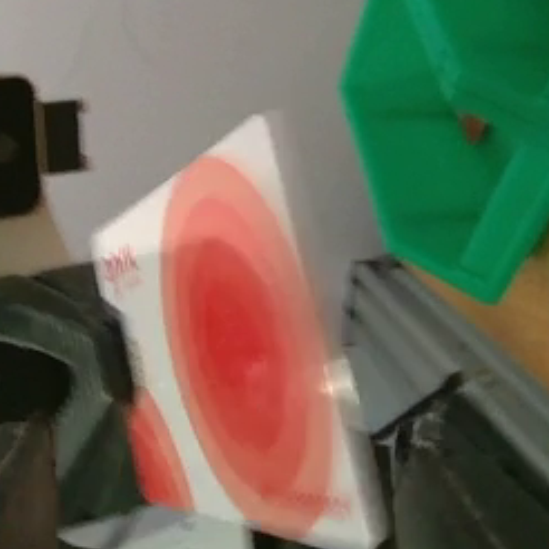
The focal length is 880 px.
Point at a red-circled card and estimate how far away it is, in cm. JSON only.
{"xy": [248, 436], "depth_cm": 12.5}
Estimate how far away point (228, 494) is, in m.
0.135
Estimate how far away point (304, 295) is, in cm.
10.7
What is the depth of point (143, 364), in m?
0.162
